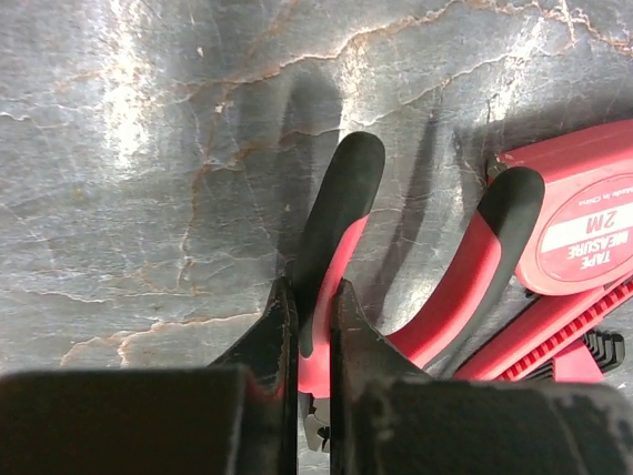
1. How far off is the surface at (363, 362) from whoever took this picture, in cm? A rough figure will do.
8 cm
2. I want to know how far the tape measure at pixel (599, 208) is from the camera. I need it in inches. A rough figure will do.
5 in
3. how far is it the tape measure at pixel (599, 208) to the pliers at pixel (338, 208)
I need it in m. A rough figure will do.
0.08 m
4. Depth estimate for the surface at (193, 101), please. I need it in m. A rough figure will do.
0.11 m
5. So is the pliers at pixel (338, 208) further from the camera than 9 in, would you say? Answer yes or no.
no
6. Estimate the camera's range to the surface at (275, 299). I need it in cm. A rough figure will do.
13 cm
